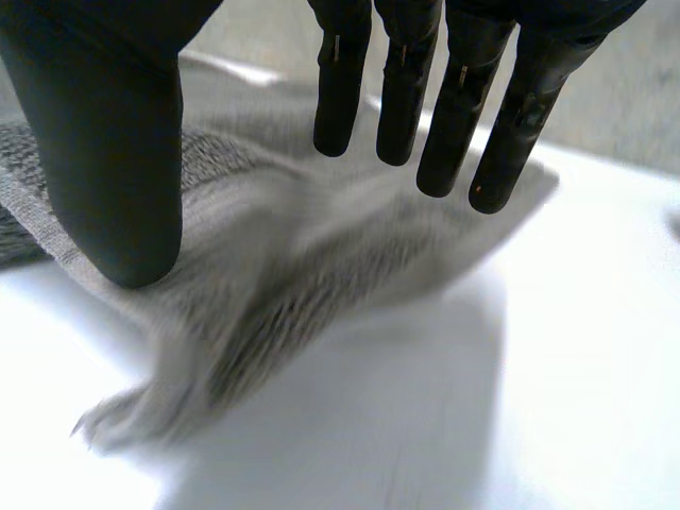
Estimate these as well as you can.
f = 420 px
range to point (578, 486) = 4.7 inches
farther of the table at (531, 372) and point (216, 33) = point (216, 33)
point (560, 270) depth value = 9.1 inches
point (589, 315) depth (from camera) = 7.8 inches
